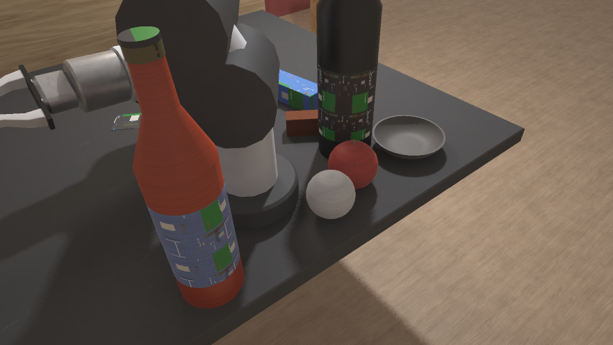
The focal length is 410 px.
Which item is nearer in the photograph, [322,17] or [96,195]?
[322,17]

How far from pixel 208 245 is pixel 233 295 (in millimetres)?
99

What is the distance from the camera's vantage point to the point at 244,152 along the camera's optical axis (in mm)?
502

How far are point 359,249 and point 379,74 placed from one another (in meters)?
0.622

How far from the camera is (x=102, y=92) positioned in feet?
1.810

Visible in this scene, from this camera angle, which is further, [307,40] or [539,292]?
[539,292]

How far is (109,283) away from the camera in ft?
1.608

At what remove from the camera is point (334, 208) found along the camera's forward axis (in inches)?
20.51

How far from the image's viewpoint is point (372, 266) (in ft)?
4.111

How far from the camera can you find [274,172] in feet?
1.839

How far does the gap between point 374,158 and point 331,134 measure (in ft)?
0.289

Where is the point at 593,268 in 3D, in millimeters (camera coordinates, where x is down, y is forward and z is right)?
(287, 1223, 861)

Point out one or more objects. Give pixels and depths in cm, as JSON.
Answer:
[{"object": "bowl", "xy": [409, 136], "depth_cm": 69.8}, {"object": "block", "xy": [301, 122], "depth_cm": 70.0}, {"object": "bottle", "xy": [181, 179], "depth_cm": 34.2}, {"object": "ball", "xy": [330, 194], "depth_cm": 51.7}]

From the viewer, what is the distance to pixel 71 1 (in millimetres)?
942

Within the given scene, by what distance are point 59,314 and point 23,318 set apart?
0.039 m

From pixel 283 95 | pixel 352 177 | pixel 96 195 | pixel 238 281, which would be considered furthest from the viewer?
pixel 283 95

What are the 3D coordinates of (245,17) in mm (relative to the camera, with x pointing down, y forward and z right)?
(-458, 1201, -180)

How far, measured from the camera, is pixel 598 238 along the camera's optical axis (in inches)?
51.49
